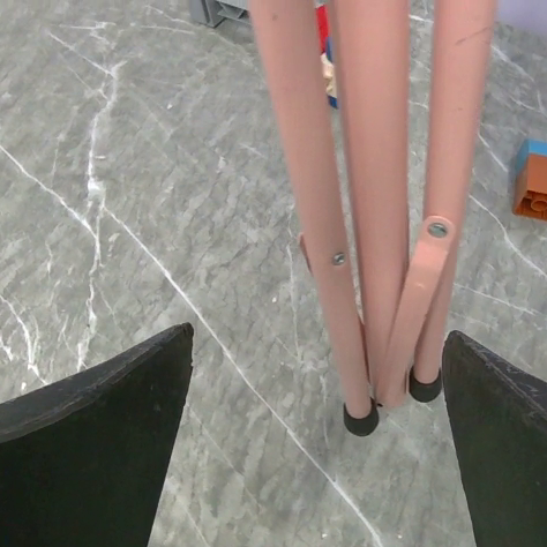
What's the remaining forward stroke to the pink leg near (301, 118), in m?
0.03 metres

